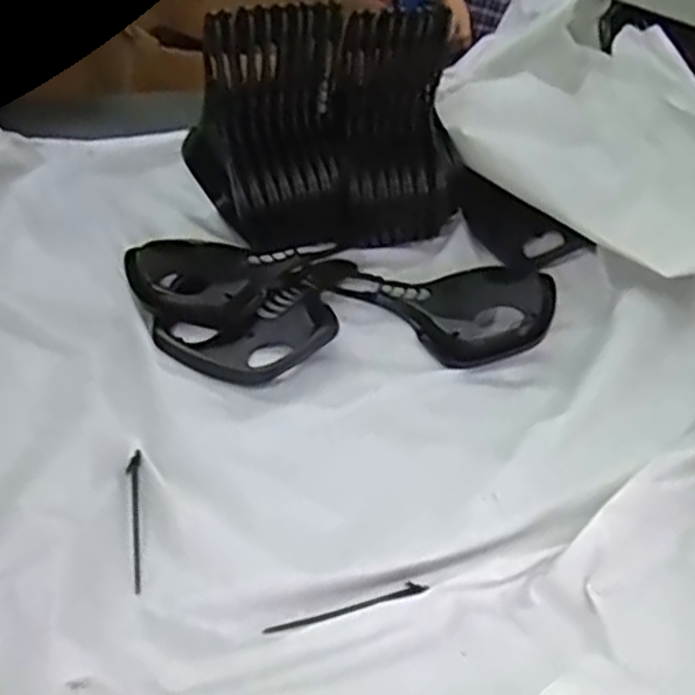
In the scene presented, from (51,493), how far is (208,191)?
51.3cm

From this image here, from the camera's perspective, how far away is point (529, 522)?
1.850 ft

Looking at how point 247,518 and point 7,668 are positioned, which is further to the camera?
point 247,518

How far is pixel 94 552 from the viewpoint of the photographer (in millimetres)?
507

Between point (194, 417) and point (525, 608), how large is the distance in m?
0.290

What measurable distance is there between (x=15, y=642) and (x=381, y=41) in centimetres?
64.8

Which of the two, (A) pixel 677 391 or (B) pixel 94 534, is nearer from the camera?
(B) pixel 94 534

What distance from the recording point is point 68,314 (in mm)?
747

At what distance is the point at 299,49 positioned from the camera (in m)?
0.825

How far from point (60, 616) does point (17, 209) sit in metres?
0.608

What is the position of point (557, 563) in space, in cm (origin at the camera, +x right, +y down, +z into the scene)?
(14.6, 14.9, 54.7)

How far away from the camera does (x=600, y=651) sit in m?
0.504

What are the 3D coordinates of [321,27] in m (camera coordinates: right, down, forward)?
(-0.027, -0.336, 0.826)

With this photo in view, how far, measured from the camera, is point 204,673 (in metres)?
0.471

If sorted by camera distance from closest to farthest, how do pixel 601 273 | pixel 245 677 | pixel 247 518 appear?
pixel 245 677
pixel 247 518
pixel 601 273

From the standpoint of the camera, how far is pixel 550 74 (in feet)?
3.450

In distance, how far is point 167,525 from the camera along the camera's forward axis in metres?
0.545

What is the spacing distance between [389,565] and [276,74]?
0.534 meters

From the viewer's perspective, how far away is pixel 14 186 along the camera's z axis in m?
0.975

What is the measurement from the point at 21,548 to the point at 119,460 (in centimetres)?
10.6

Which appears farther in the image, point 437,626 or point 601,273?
point 601,273

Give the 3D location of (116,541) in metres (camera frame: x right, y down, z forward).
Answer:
(-0.152, 0.128, 0.523)

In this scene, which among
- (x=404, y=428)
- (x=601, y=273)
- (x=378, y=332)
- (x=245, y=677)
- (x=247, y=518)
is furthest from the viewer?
(x=601, y=273)
